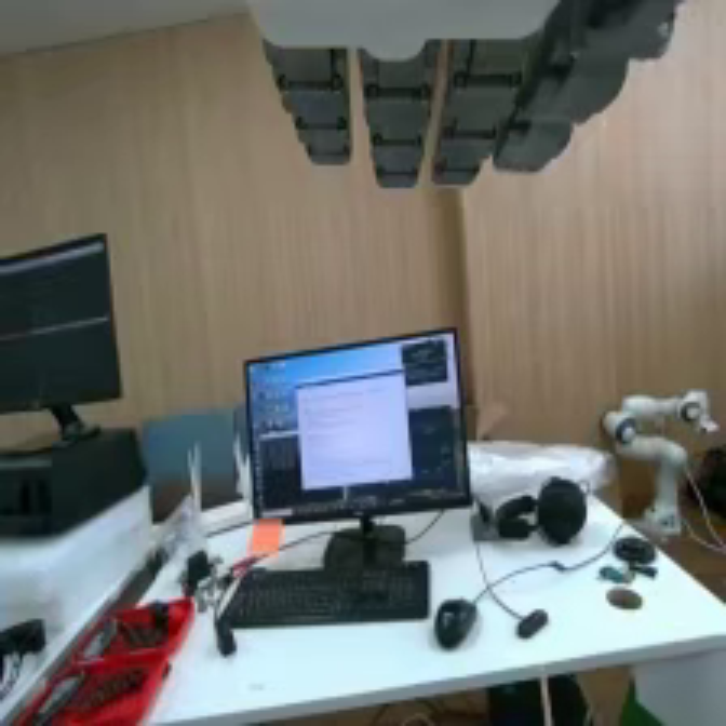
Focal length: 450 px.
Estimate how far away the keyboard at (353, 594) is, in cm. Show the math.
Real span ≈ 42.4 cm
Edges: (231, 602), (428, 590)
Span in the image = √((428 - 231)² + (602 - 590)²) = 197 px
Depth = focal length × real span / span in the image = 450 × 42.4 / 197 = 96.9 cm
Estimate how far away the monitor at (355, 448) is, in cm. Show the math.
Real span ≈ 52.2 cm
Edges: (250, 456), (463, 440)
Span in the image = √((463 - 250)² + (456 - 440)²) = 214 px
Depth = focal length × real span / span in the image = 450 × 52.2 / 214 = 109.8 cm
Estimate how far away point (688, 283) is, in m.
2.555
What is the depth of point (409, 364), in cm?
105.8
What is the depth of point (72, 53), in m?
2.551
